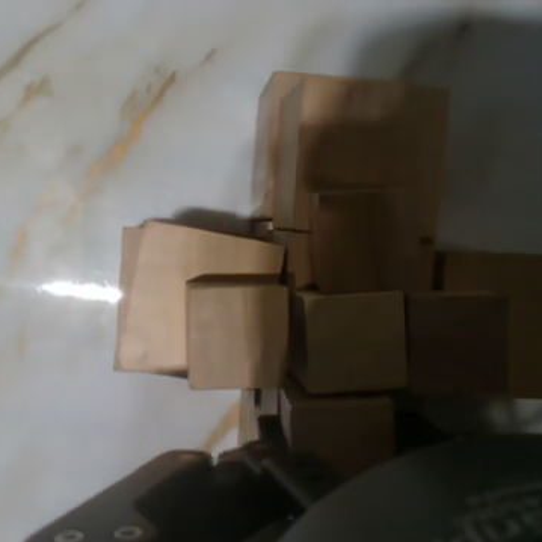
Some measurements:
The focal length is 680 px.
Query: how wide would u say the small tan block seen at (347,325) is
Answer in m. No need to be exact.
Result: approximately 0.03m
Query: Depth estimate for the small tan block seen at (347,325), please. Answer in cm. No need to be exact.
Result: approximately 20cm
